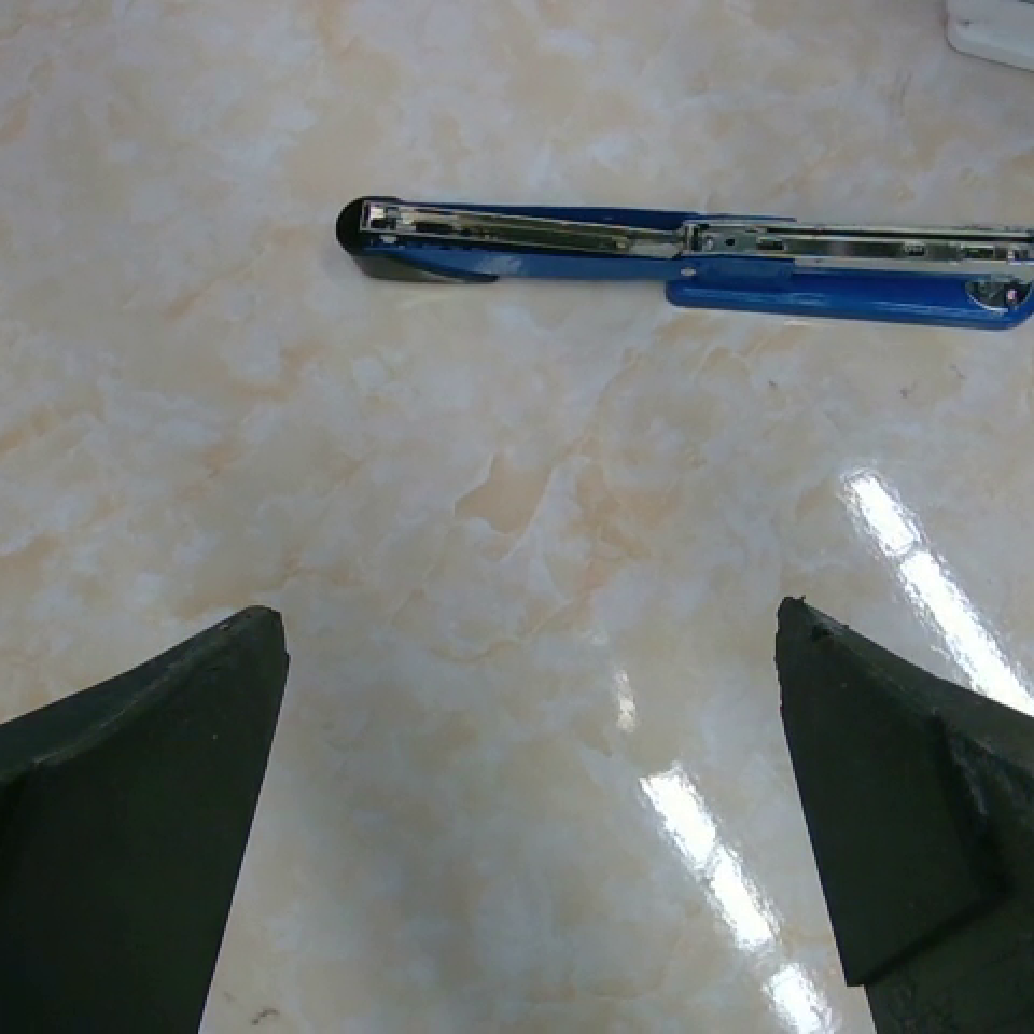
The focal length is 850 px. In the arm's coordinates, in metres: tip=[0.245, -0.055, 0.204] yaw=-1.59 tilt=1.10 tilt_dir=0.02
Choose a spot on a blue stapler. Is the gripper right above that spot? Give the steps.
Blue stapler: at (974, 278)
Going straight down, the gripper lands at: (566, 675)
Error right in the picture ≈ 0.166 m
Error up in the picture ≈ 0.153 m
Picture right, in the arm's axes = (cos(yaw), sin(yaw)) = (cos(-1.59), sin(-1.59)) = (-0.019, -1.000)
Picture up, in the arm's axes = (-sin(yaw), cos(yaw)) = (1.000, -0.019)
Move = error right × picture right + error up × picture up = 0.166 × (-0.019, -1.000) + 0.153 × (1.000, -0.019) = (0.150, -0.169) m
Target = tip + move = (0.245, -0.055) + (0.150, -0.169) = (0.395, -0.224) m
Distance to move = √(0.150² + (-0.169)²) = 0.226 m
Lined up (within 0.02 m)? 0.226 ≥ 0.02, so no
